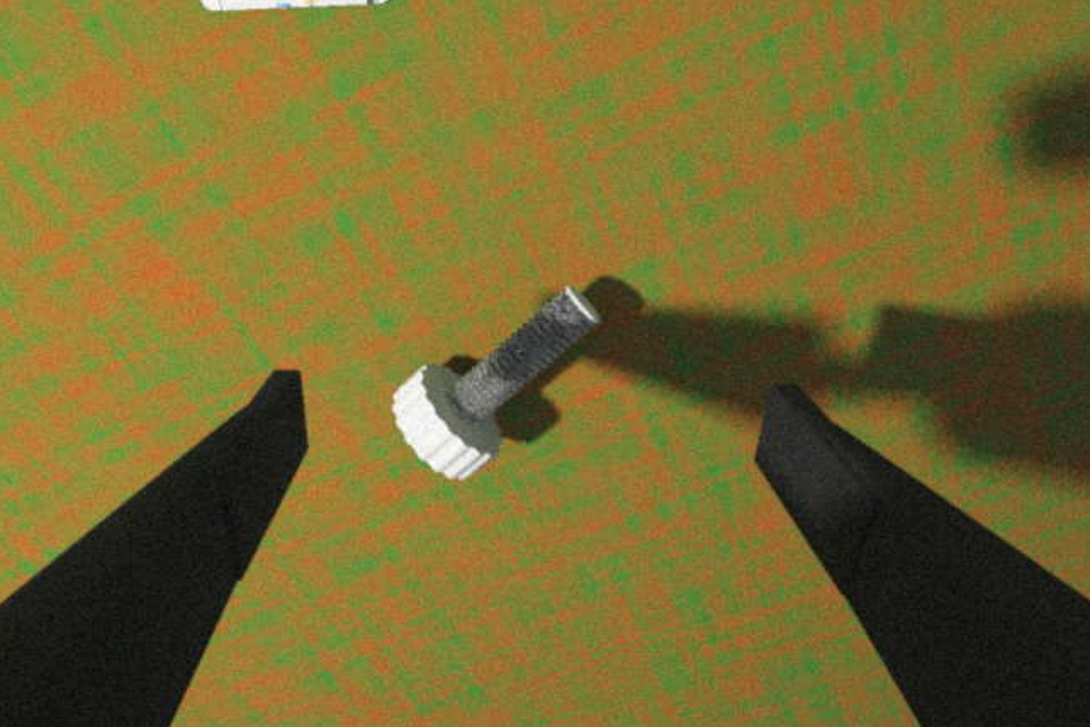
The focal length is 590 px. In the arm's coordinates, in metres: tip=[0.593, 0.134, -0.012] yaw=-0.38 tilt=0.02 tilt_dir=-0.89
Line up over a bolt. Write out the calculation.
Bolt: at (464, 406)
Spot straight below the gripper: (518, 290)
Gap right in the picture ~ -0.018 m
Gap up in the picture ~ -0.031 m
Picture right, in the arm's axes = (cos(yaw), sin(yaw)) = (cos(-0.38), sin(-0.38)) = (0.929, -0.371)
Picture up, in the arm's axes = (-sin(yaw), cos(yaw)) = (0.371, 0.929)
Move = gap right * picture right + gap up * picture up = -0.018 * (0.929, -0.371) + (-0.031) * (0.371, 0.929) = (-0.028, -0.022) m
Goal = tip + move = (0.593, 0.134) + (-0.028, -0.022) = (0.565, 0.112) m
Distance to move = sqrt((-0.028)**2 + (-0.022)**2) = 0.036 m
Lined up before the move (within 0.02 m)? 0.036 >= 0.02, so no
